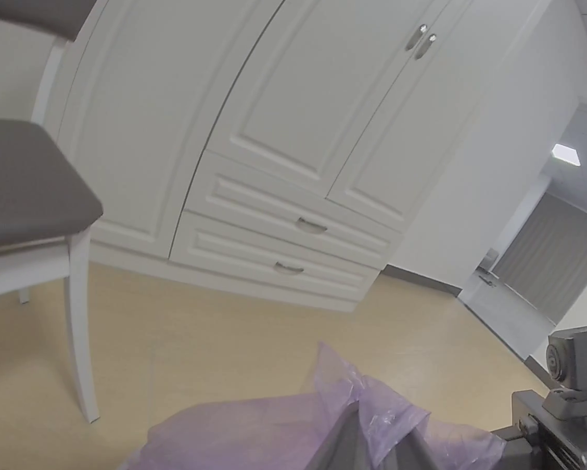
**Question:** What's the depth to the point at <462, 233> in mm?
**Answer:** About 1919 millimetres

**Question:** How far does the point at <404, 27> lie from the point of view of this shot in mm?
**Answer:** About 668 millimetres

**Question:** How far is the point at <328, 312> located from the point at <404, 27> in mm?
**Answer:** About 1092 millimetres

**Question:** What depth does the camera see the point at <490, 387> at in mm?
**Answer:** About 1003 millimetres

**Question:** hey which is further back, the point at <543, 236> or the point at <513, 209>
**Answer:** The point at <543, 236>

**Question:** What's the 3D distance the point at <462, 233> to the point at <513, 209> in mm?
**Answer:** About 648 millimetres

